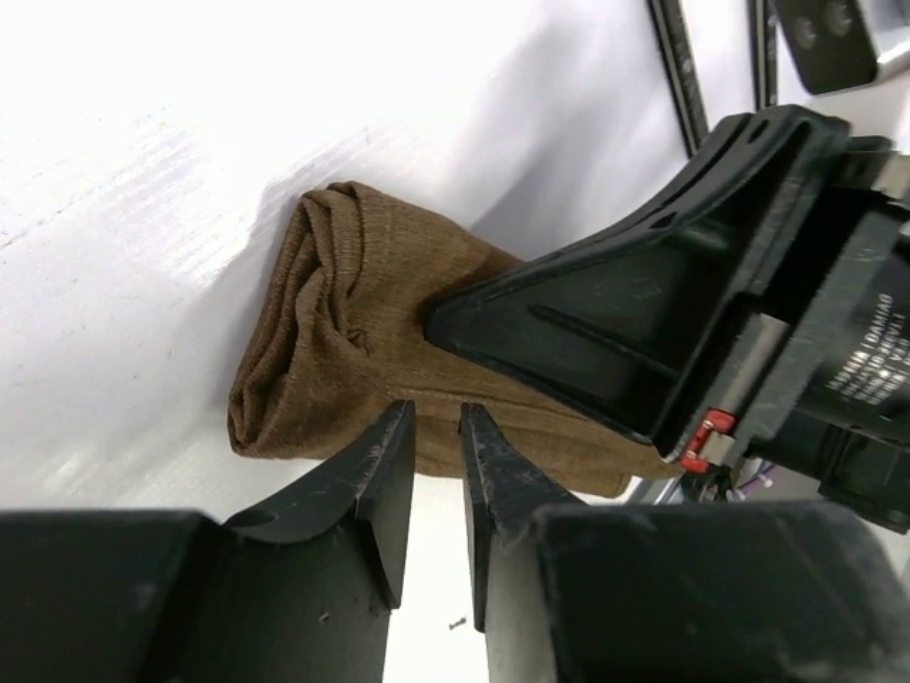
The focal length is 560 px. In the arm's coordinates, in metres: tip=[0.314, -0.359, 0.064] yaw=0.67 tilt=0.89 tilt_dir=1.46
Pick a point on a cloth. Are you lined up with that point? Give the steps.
Cloth: at (339, 349)
Where the gripper would land if lowered vertically: (365, 375)
Gap right in the picture ≈ -0.010 m
Gap up in the picture ≈ 0.010 m
Picture right, in the arm's axes = (cos(yaw), sin(yaw)) = (cos(0.67), sin(0.67)) = (0.784, 0.621)
Picture up, in the arm's axes = (-sin(yaw), cos(yaw)) = (-0.621, 0.784)
Move = gap right × picture right + gap up × picture up = -0.010 × (0.784, 0.621) + 0.010 × (-0.621, 0.784) = (-0.014, 0.002) m
New position = tip + move = (0.314, -0.359) + (-0.014, 0.002) = (0.300, -0.357) m
Length of the move = √((-0.014)² + 0.002²) = 0.014 m
Lined up (within 0.02 m)? 0.014 < 0.02, so yes
